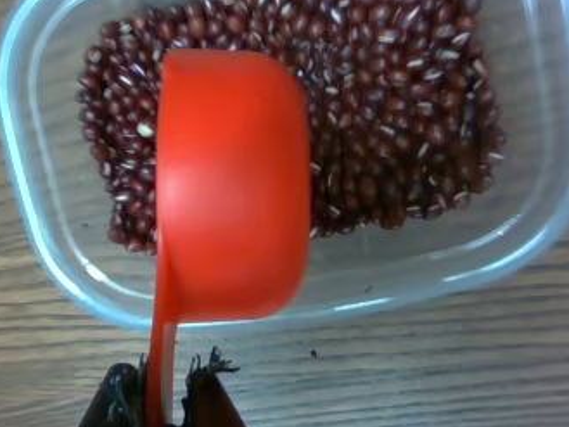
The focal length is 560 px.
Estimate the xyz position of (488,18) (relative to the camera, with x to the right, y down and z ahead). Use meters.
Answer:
(0.059, -0.058, 0.176)

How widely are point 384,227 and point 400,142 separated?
28mm

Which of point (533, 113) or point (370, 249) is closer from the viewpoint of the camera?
point (533, 113)

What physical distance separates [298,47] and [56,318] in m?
0.16

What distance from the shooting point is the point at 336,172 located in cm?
19.8

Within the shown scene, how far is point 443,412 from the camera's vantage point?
0.24 m

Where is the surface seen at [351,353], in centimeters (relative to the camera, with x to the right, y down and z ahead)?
(2.6, 5.7, 24.2)

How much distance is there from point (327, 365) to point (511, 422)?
73 millimetres

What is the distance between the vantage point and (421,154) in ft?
0.63

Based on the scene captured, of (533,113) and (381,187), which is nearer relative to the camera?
(533,113)

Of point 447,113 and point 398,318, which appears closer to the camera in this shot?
point 447,113

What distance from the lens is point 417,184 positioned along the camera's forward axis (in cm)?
19.1

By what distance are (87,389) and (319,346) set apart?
109 millimetres

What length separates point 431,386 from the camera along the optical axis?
24.3 centimetres

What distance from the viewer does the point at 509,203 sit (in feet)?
0.55

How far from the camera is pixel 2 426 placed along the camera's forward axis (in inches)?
10.25

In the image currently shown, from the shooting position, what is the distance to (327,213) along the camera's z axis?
0.20 meters

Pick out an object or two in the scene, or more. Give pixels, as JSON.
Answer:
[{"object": "clear plastic container", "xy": [47, 229]}, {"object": "red scoop", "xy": [227, 178]}]
